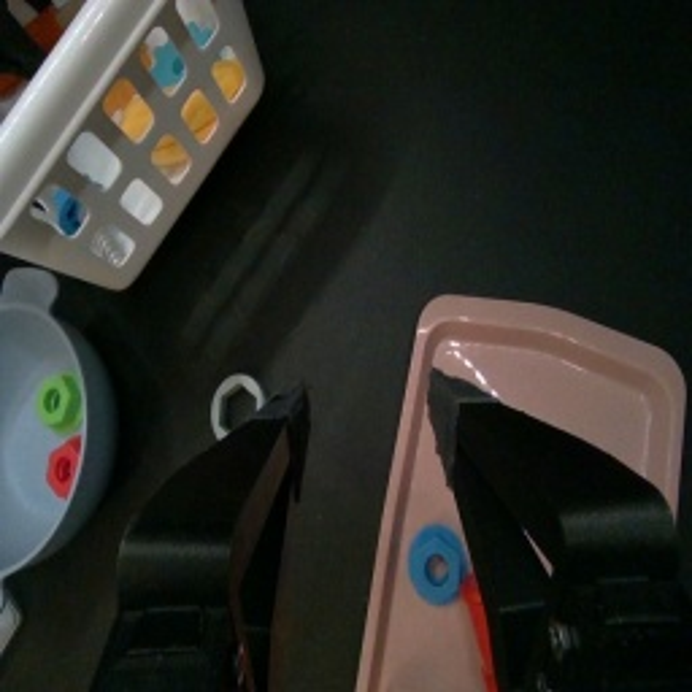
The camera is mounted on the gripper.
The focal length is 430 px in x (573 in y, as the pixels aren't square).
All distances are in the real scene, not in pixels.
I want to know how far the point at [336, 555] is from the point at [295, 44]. 0.267 meters.
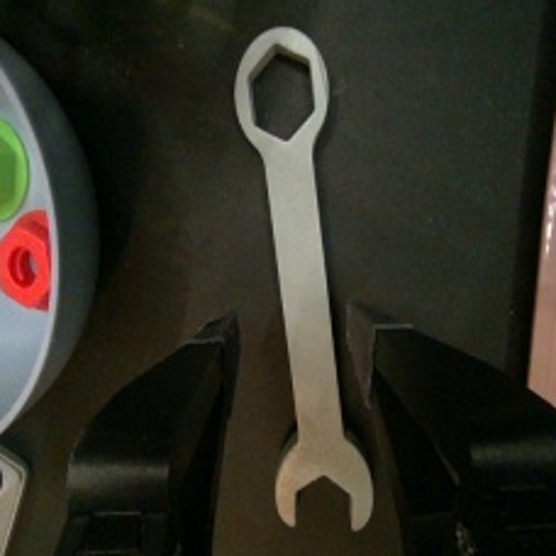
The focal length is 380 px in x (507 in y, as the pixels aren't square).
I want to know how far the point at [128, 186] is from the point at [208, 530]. 0.108 meters.
